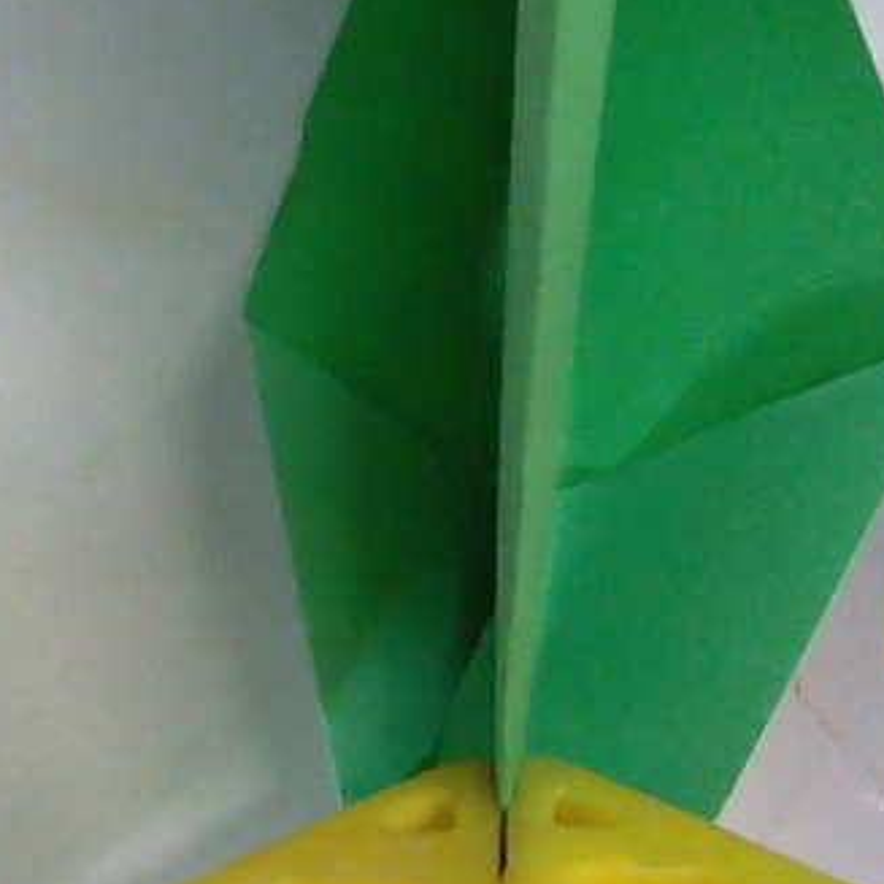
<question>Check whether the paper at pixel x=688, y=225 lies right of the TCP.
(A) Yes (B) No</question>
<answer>(A) Yes</answer>
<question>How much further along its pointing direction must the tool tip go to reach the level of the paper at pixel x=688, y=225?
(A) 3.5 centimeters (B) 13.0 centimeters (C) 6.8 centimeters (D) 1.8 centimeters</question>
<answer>(A) 3.5 centimeters</answer>
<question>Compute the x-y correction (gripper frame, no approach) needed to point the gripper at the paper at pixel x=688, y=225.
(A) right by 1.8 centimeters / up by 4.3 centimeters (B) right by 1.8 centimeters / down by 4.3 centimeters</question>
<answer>(A) right by 1.8 centimeters / up by 4.3 centimeters</answer>
